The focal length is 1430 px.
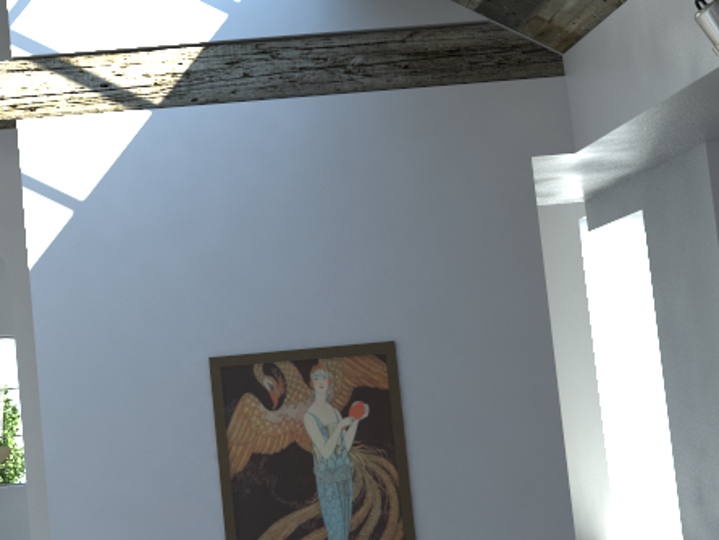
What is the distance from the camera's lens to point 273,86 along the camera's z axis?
5.75 meters

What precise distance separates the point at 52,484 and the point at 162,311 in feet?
2.60

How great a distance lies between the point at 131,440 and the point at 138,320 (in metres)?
0.47

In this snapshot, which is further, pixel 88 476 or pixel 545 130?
pixel 545 130

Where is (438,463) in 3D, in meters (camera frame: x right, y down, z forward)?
(0.30, 0.76, 5.68)

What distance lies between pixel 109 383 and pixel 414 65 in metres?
1.77

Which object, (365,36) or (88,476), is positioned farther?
(365,36)

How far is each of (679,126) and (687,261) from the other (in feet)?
2.96

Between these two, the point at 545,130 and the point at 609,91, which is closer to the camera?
the point at 609,91

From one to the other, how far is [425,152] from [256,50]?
0.79 m

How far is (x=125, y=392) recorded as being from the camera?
5507 mm

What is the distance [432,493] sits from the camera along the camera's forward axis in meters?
5.66

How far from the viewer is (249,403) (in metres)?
5.58

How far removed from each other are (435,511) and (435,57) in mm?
1815

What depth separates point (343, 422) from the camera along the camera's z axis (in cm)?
563

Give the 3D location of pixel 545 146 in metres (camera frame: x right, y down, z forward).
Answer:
(0.74, -0.50, 5.88)

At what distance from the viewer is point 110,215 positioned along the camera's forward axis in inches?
219

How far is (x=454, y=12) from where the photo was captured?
19.3ft

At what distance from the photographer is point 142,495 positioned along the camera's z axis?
18.0ft

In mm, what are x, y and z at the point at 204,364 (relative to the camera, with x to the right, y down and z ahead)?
(-606, 369, 5568)

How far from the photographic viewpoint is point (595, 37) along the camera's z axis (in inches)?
219
